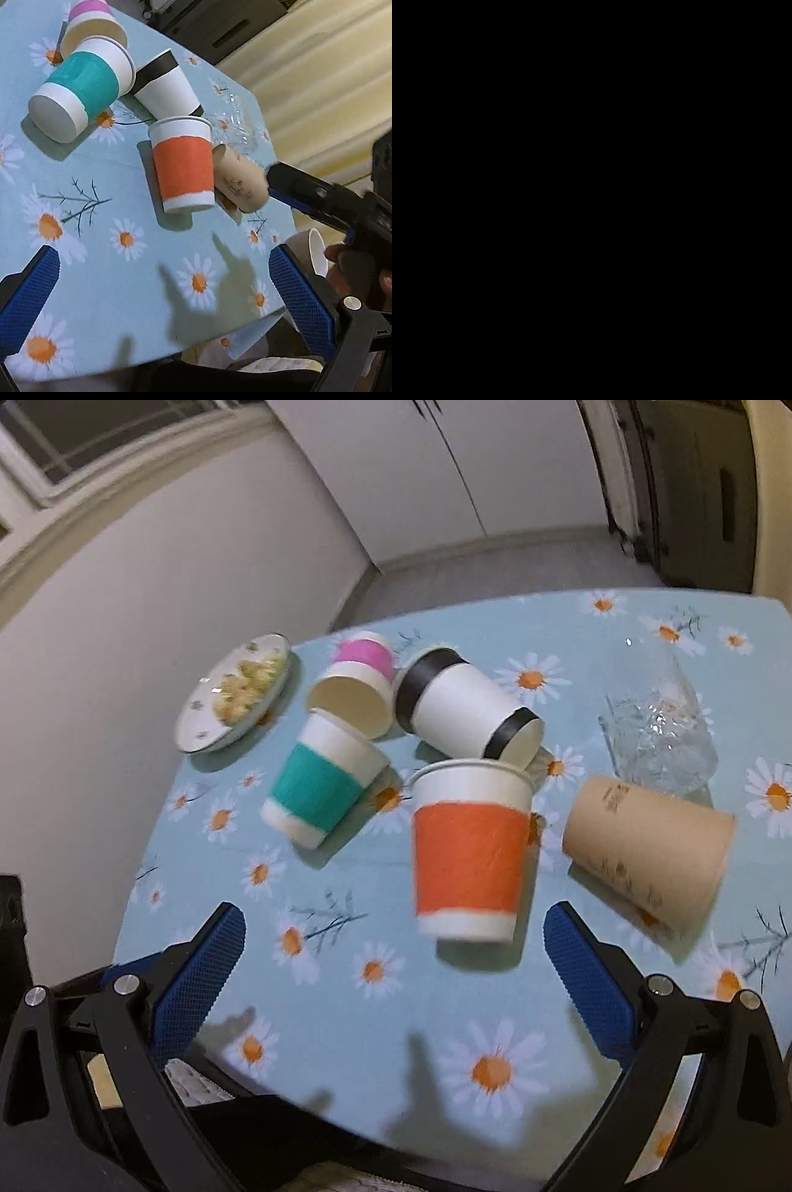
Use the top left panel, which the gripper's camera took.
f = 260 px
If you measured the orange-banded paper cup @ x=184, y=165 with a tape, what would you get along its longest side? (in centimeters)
9.8 centimeters.

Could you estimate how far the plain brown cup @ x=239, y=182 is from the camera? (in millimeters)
334 millimeters or so.

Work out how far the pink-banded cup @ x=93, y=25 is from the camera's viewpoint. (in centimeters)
23.4 centimeters, roughly.

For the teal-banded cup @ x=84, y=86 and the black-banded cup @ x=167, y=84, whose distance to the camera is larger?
It would be the black-banded cup.

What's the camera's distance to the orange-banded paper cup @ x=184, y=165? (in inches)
It's about 10.3 inches away.

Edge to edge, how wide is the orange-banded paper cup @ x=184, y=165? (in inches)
Something like 2.4 inches.

